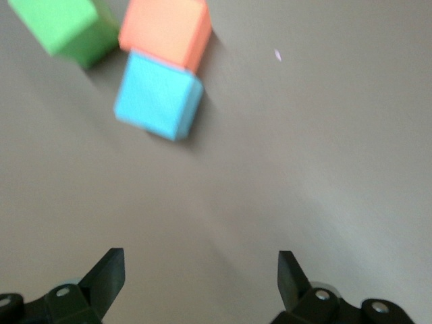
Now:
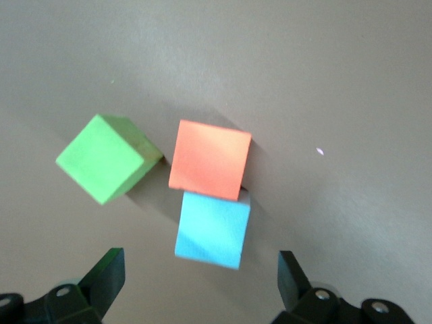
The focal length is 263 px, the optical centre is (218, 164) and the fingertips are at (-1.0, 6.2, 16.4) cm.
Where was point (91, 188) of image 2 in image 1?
[39, 30]
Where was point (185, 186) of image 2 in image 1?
[132, 41]
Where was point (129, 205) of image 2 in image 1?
[86, 84]
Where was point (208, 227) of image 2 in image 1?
[150, 89]
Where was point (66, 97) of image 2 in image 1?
out of view
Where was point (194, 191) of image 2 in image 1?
[140, 48]
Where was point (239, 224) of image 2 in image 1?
[181, 91]
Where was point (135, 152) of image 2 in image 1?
[90, 1]
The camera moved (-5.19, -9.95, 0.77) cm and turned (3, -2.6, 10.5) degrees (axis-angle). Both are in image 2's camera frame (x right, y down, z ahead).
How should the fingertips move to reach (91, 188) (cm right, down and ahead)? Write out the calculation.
Same point in image 1: (39, 30)
Lens distortion: small
With the camera's turn undone = (39, 30) rotated by (-3, 2.6, -10.5) degrees = (41, 82)
Disparity in y = 82 - 188 = -106 px
Pixels from centre = 82 - 164 = -82 px
Depth = (focal length · move down - pixels from centre · move ahead) / disparity = (263 · (-9.95) - (-82) · 0.77) / (-106) = (-2616.85 - (-63.14)) / (-106) = -2553.71 / (-106) = 24.1 cm
Right of the camera = (x - centre x) · depth / focal length = (91 - 218) · 24.1 / 263 = -11.6 cm
Down from the camera = (y - centre y) · depth / focal length = (188 - 164) · 24.1 / 263 = 2.2 cm
Offset = (right, down, depth) - fingertips = (-11.6, 2.2, 24.1) - (-1.0, 6.2, 16.4) = (-10.6, -4.0, 7.7) cm
Between the fingers? no
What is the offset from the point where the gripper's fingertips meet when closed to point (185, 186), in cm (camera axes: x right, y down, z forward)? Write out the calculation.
Same point in image 1: (132, 41)
Lens distortion: small
With the camera's turn undone = (132, 41) rotated by (-3, 2.6, -10.5) degrees = (128, 75)
Disparity in y = 75 - 186 = -111 px
Pixels from centre = 75 - 164 = -89 px
Depth = (focal length · move down - pixels from centre · move ahead) / disparity = (263 · (-9.95) - (-89) · 0.77) / (-111) = (-2616.85 - (-68.53)) / (-111) = -2548.32 / (-111) = 23.0 cm
Right of the camera = (x - centre x) · depth / focal length = (185 - 218) · 23.0 / 263 = -2.9 cm
Down from the camera = (y - centre y) · depth / focal length = (186 - 164) · 23.0 / 263 = 1.9 cm
Offset = (right, down, depth) - fingertips = (-2.9, 1.9, 23.0) - (-1.0, 6.2, 16.4) = (-1.9, -4.3, 6.6) cm
Between the fingers? no
